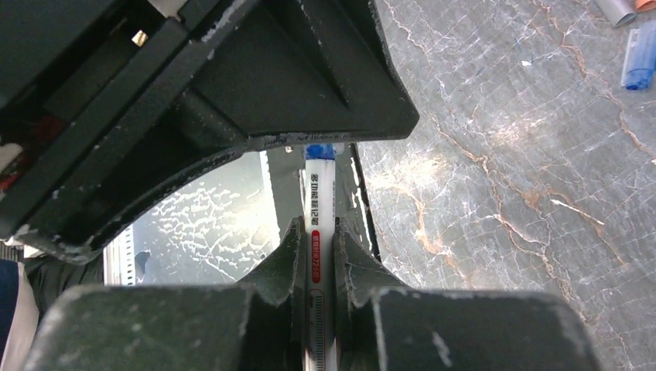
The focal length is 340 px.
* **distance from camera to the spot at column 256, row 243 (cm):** 41.3
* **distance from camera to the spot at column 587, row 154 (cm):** 23.5
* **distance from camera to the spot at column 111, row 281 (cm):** 62.9
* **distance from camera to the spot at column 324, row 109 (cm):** 10.5
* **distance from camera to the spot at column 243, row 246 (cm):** 42.7
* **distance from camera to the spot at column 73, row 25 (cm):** 5.5
